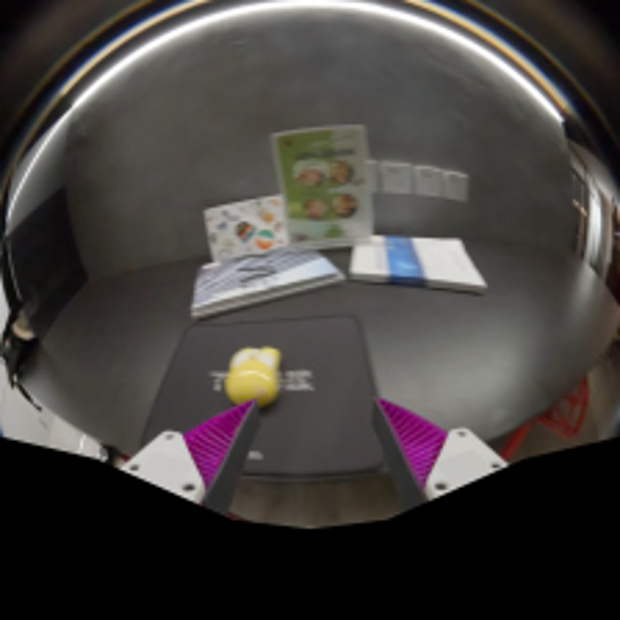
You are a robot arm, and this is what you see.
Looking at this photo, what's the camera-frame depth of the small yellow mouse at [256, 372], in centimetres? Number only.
25.8
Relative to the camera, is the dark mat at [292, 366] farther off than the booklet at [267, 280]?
No
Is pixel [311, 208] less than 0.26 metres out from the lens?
No
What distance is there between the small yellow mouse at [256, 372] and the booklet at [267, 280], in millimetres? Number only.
263
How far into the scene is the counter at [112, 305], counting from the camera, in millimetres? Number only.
490
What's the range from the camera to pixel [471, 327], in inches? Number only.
13.8
